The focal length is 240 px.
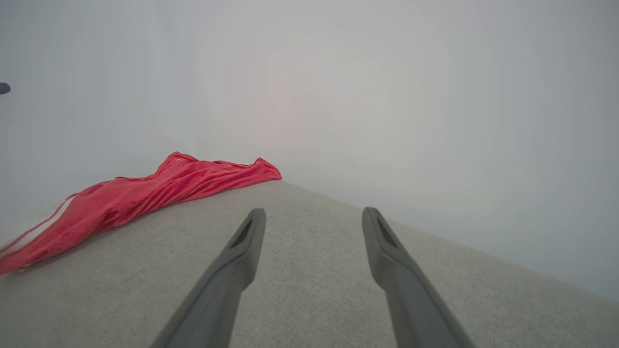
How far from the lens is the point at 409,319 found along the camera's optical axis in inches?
2.36

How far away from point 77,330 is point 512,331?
399 mm

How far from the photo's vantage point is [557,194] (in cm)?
32.6

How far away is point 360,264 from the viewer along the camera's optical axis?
27.3 cm

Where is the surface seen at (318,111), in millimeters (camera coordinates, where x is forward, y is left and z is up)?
(503, -20, 129)

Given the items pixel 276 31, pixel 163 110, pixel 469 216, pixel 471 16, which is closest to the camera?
pixel 471 16

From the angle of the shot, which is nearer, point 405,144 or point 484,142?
point 484,142

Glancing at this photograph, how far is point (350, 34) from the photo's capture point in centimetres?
40.6

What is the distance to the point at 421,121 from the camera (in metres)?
0.395

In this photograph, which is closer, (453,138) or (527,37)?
(527,37)

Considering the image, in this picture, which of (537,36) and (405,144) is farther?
(405,144)

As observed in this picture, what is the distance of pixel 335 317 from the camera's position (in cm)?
21.8

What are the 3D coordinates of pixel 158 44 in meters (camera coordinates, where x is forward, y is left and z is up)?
(0.751, 0.481, 0.411)

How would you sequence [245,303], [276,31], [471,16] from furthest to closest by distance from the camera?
[276,31]
[471,16]
[245,303]

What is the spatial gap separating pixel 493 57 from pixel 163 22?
84.8cm

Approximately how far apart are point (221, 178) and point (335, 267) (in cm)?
25.9

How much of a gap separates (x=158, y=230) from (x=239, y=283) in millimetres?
315

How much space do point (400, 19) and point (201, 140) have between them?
71.8 cm

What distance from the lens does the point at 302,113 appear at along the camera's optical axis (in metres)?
0.529

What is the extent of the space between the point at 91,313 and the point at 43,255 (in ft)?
0.448

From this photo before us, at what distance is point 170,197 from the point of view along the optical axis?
382 millimetres

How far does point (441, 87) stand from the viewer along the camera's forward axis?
0.360 metres

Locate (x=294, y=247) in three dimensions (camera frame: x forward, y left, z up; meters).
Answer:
(0.298, 0.018, -0.092)
